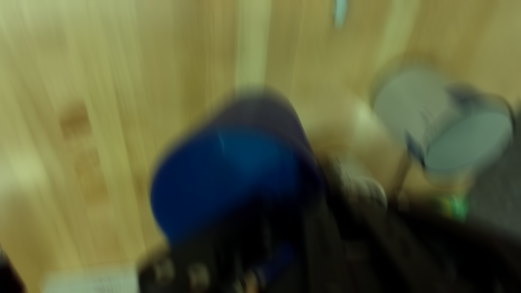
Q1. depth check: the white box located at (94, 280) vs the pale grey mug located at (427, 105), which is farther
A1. white box

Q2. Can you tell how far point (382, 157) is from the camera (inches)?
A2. 14.3

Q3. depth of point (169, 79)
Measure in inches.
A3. 10.5

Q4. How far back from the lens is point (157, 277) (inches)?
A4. 3.1

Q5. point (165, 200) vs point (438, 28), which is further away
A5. point (438, 28)

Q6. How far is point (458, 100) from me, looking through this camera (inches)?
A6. 8.7

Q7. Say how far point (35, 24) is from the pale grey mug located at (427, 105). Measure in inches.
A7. 12.2

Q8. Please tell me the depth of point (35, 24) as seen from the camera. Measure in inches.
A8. 8.9

